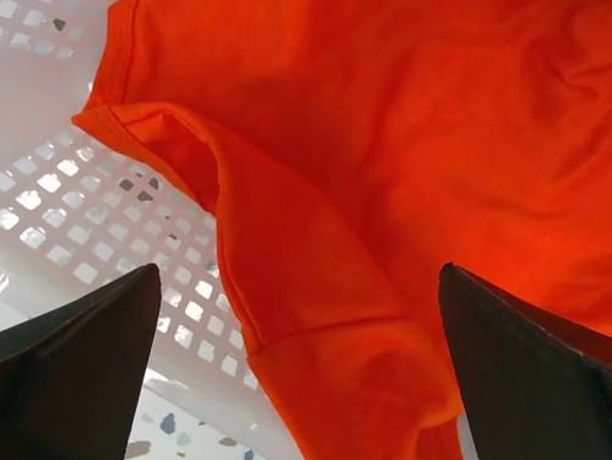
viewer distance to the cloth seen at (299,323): 0.194 metres
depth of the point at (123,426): 0.121 metres
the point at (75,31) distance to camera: 0.207 metres
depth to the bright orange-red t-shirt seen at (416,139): 0.233 metres
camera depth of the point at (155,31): 0.206 metres
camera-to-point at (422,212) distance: 0.243 metres
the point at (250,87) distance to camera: 0.216 metres
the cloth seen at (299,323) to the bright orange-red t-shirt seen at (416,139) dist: 0.106 metres
